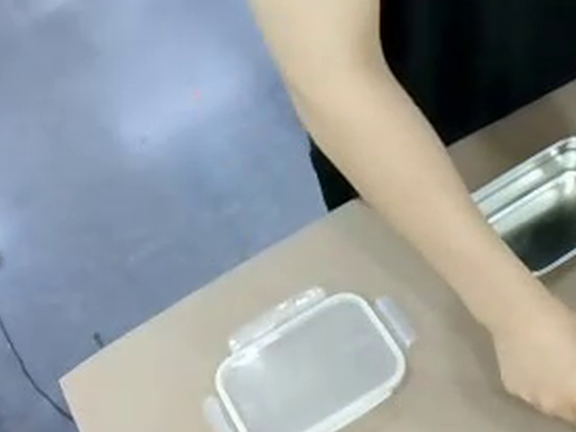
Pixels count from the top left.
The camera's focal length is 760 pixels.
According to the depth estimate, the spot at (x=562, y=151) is 0.8 m from the camera.
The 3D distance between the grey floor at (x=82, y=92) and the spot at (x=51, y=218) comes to 0.5 m.
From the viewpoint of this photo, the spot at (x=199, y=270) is 2.0 m away.
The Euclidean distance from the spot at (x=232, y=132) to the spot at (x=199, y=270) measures 0.5 m.
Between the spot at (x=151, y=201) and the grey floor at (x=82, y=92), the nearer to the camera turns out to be the spot at (x=151, y=201).
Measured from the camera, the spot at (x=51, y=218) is 2.3 m away.
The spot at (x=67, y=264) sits 2.2 m from the camera.
